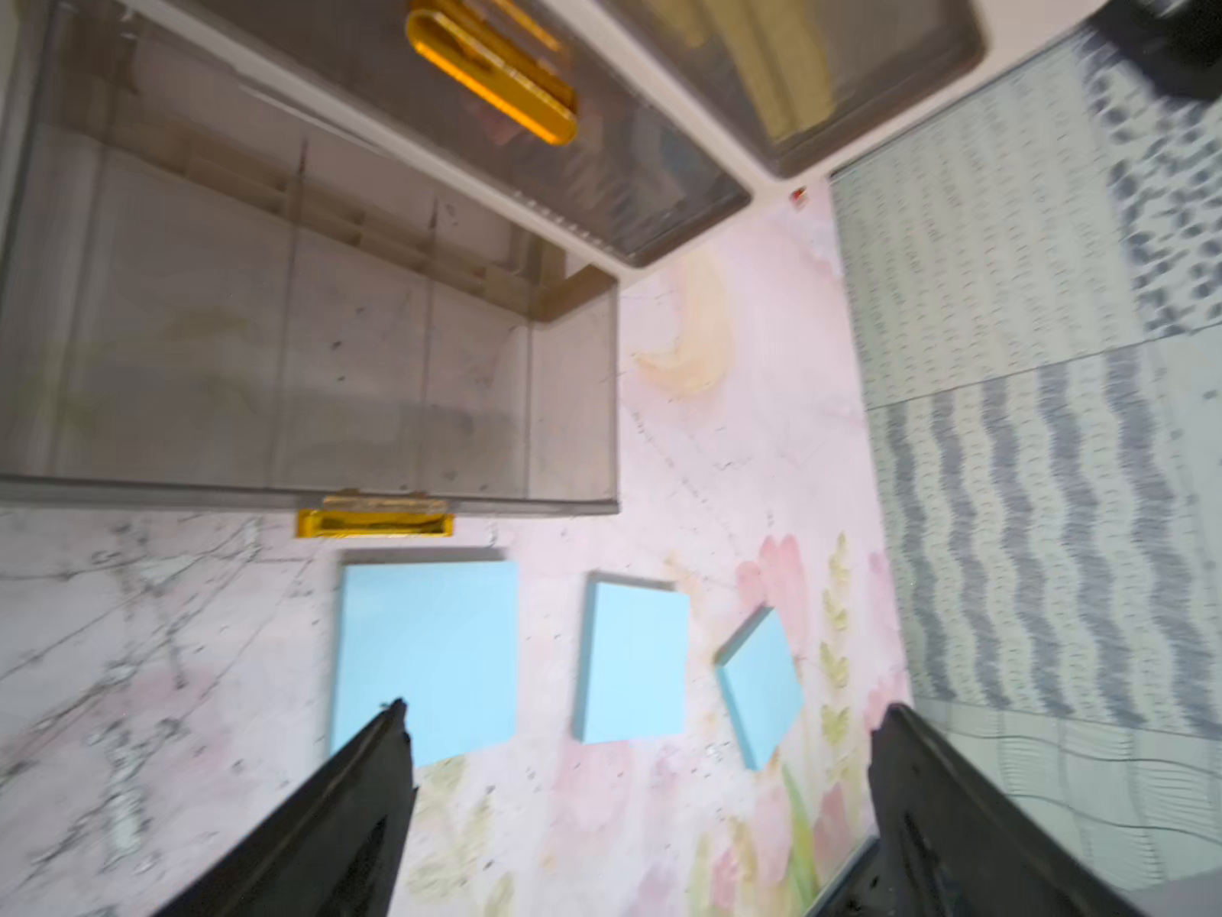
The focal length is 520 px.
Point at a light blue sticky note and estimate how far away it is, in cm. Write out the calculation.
Pixel: (427, 622)
Opposite edges: (337, 663), (516, 663)
Apparent span = 516 - 337 = 179 px
Real span ≈ 7.6 cm
Distance = focal length * real span / apparent span = 520 * 7.6 / 179 = 22.1 cm
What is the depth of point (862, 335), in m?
0.72
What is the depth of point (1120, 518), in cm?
52.6
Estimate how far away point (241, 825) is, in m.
0.18
